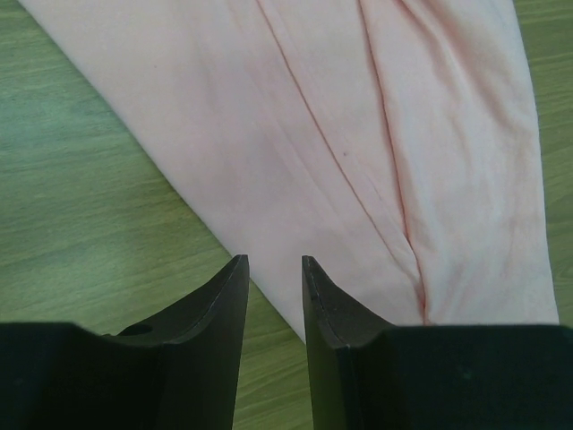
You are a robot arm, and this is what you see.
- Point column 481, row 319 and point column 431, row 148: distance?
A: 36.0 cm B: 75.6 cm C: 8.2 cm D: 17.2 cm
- D: 17.2 cm
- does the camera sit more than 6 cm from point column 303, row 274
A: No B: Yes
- B: Yes
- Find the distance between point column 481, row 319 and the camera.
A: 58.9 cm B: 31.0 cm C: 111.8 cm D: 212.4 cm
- B: 31.0 cm
